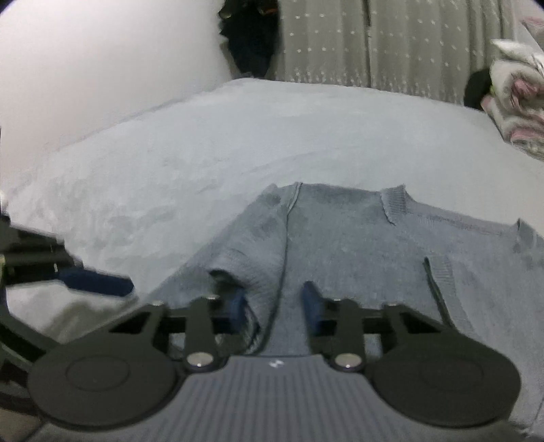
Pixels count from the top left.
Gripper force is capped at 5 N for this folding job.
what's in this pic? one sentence A dark grey long-sleeved garment lies on a pale bed in front of a tufted headboard, with dark gripper parts in the foreground.
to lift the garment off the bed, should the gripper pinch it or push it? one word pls Pinch
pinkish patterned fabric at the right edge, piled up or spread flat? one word Piled
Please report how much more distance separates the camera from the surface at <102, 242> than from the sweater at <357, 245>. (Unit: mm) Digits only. 30
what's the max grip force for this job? The grip force is capped at 5 N.
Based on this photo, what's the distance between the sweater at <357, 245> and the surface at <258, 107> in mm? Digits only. 618
